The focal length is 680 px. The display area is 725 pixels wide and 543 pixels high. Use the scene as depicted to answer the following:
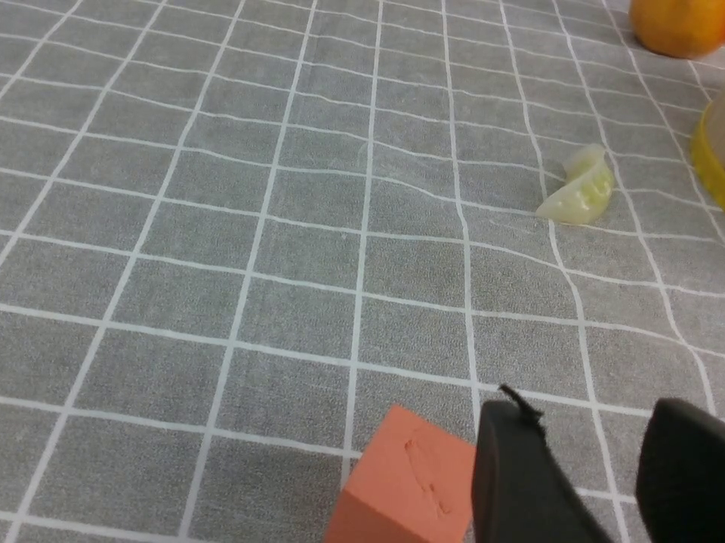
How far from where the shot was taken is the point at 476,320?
0.962ft

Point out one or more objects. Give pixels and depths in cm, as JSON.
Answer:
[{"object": "orange cube", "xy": [409, 490], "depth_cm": 17.7}, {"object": "cloth", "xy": [138, 227], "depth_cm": 28.9}]

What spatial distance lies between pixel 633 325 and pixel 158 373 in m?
0.208

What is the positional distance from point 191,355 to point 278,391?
0.035 metres

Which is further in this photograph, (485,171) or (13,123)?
(485,171)

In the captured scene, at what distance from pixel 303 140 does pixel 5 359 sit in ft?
0.637

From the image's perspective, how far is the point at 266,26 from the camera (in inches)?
17.97

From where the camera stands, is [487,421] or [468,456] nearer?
[487,421]

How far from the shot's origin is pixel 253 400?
237mm

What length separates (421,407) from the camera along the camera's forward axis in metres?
0.252

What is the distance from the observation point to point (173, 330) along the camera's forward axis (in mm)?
252

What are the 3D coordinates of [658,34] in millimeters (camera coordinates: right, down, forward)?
(215, -174, 517)

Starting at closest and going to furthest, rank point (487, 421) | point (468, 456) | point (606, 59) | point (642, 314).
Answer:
point (487, 421) → point (468, 456) → point (642, 314) → point (606, 59)

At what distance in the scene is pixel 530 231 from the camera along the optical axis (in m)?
0.351

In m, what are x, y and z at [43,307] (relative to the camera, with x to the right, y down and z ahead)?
(-0.118, 0.013, 0.246)

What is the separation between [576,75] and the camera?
495 millimetres

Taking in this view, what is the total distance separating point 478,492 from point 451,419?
0.143 metres

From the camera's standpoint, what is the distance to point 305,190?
1.100ft
